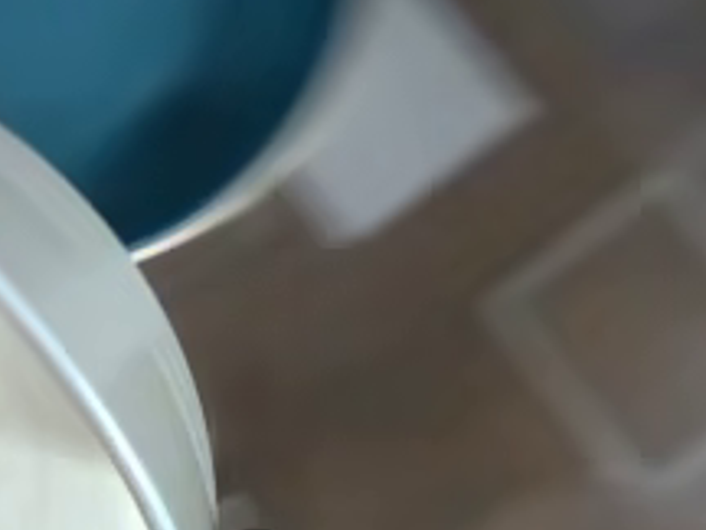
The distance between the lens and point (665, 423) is 34.1 centimetres.
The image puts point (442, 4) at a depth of 34.9 centimetres.
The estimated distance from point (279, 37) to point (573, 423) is 14.7 centimetres.
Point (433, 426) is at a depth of 33.2 centimetres.
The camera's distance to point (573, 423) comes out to 33.7 centimetres.
